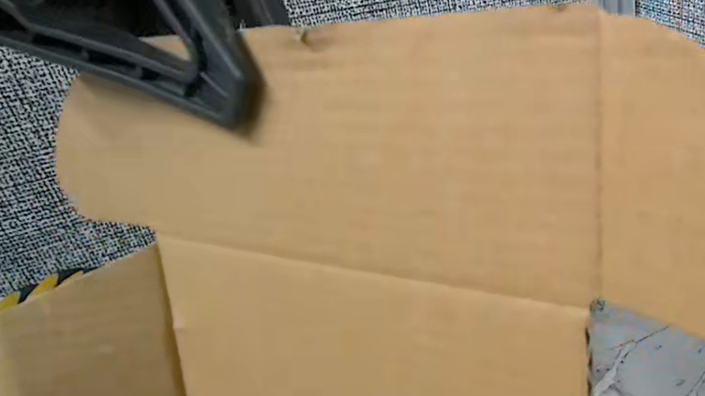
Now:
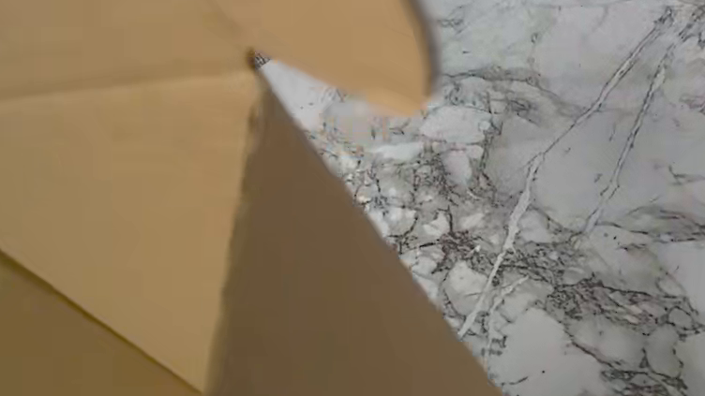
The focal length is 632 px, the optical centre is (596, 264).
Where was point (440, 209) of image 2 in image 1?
hidden
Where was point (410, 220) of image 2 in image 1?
hidden
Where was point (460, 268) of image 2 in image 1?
out of view
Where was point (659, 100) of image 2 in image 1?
out of view
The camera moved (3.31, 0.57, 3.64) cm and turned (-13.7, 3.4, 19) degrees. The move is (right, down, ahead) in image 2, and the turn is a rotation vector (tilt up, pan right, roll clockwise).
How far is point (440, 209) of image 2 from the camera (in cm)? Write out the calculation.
In image 1: hidden, so can't triangulate
Estimated depth ≈ 38.8 cm
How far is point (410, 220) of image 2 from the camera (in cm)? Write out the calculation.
In image 1: hidden, so can't triangulate
Estimated depth ≈ 38.9 cm
